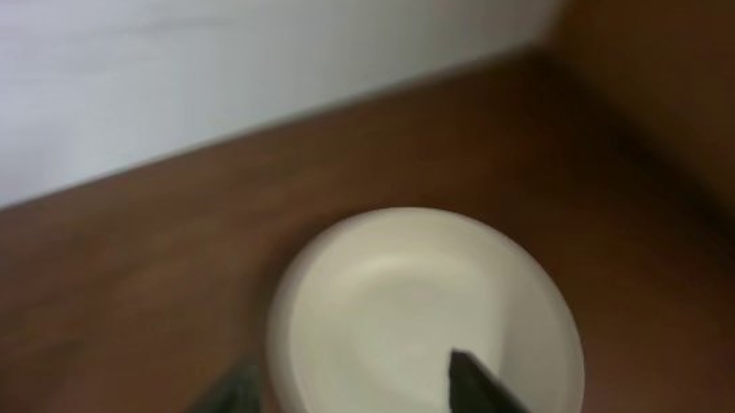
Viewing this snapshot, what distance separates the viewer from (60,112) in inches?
13.34

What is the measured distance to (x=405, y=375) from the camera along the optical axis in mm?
332

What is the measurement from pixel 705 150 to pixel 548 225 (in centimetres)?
18.8

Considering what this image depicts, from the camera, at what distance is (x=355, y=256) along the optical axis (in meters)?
0.362

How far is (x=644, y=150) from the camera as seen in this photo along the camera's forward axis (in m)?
0.493

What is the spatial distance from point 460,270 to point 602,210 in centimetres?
17.0

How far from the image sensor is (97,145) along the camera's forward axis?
37.8 cm

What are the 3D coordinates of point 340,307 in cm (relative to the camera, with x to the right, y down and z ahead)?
(-2.2, 8.2, 35.5)

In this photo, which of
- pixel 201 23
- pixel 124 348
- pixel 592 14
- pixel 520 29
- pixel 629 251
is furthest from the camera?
pixel 520 29

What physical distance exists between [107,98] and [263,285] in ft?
0.657

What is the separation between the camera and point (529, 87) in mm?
536

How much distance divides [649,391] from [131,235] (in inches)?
17.28

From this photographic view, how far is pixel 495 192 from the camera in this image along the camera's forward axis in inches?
17.31

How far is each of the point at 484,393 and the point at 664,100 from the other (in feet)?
1.710

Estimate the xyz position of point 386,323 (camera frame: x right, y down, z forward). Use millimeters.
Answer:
(15, 94, 353)

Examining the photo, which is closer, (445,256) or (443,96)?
(445,256)

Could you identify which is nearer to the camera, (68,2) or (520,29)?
(68,2)

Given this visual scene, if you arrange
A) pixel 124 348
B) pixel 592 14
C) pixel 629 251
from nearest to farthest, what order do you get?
pixel 124 348, pixel 629 251, pixel 592 14

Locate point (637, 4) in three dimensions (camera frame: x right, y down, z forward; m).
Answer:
(0.275, -0.206, 0.469)

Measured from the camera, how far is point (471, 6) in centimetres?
48.2

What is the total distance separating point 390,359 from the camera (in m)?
0.337

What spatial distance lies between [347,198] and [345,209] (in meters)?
0.013

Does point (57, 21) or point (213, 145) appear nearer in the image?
point (57, 21)
